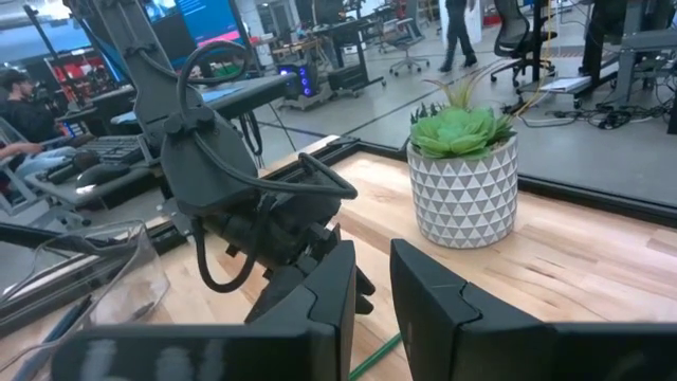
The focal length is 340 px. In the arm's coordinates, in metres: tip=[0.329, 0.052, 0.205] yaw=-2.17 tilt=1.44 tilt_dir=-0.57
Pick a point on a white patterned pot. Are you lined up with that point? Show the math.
White patterned pot: at (463, 189)
Spot straight below the gripper: below the picture
Gap right in the picture ≈ 0.105 m
Gap up in the picture ≈ 0.262 m
Picture right, in the arm's axes = (cos(yaw), sin(yaw)) = (cos(-2.17), sin(-2.17)) = (-0.564, -0.826)
Picture up, in the arm's axes = (-sin(yaw), cos(yaw)) = (0.826, -0.564)
Move = gap right × picture right + gap up × picture up = 0.105 × (-0.564, -0.826) + 0.262 × (0.826, -0.564) = (0.157, -0.234) m
New position = tip + move = (0.329, 0.052) + (0.157, -0.234) = (0.486, -0.182) m
Length of the move = √(0.157² + (-0.234)²) = 0.282 m
Lined up (within 0.02 m)? 0.282 ≥ 0.02, so no
